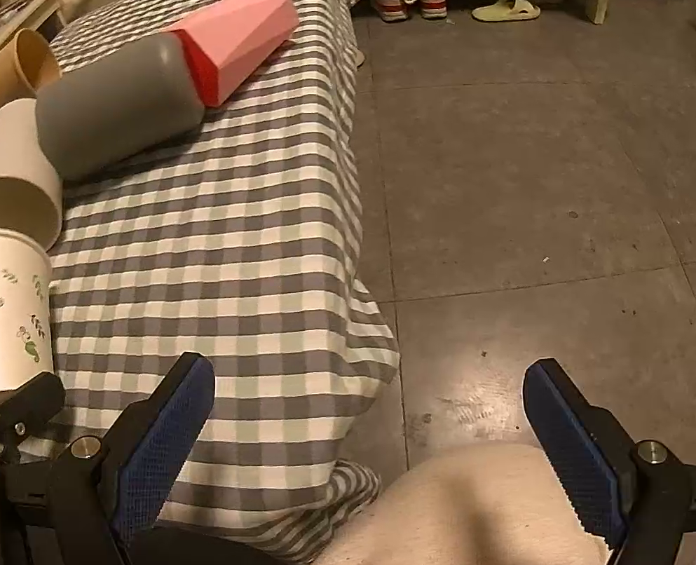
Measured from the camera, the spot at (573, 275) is 718 millimeters away.
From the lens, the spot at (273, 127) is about 249 millimeters away.
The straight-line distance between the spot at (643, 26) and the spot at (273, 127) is 1687 millimeters.
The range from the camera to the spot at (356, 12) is 1271 millimeters.
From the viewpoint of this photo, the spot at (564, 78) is 992 millimeters away.
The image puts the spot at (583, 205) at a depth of 787 millimeters.
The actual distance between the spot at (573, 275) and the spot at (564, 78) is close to 645 millimeters.
